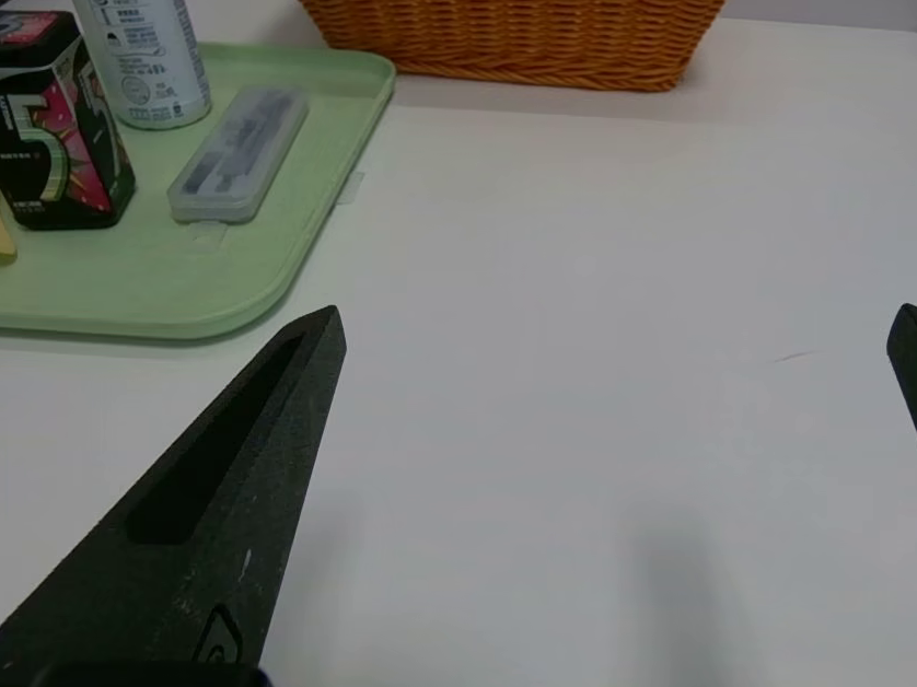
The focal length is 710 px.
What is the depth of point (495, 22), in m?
0.416
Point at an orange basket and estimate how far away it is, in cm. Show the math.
Position in the image: (593, 24)
Edges: (317, 25), (709, 25)
Size in pixels = 709 - 317 = 392 px
Physical size ≈ 23.6 cm
Distance from the camera = focal length * physical size / size in pixels = 710 * 23.6 / 392 = 42.7 cm
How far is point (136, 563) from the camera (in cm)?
6.8
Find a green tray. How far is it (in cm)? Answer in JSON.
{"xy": [150, 279], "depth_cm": 28.7}
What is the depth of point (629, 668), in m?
0.183
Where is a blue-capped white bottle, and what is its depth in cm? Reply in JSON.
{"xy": [170, 73], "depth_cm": 36.3}
